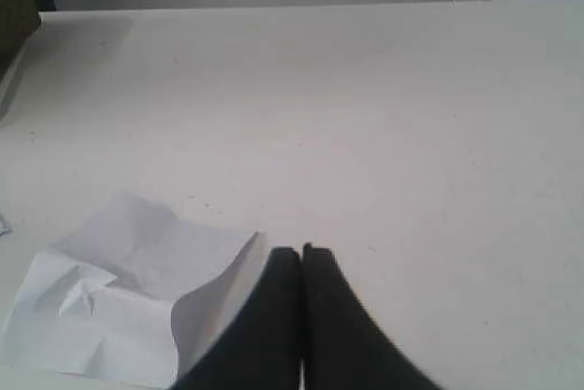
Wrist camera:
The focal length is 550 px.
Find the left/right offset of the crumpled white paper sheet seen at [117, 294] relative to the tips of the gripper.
Probably 9.6 cm to the left.
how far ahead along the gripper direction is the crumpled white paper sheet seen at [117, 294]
14.8 cm or so.
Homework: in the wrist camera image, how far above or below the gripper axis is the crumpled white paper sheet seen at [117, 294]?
I'd say 10.9 cm down.
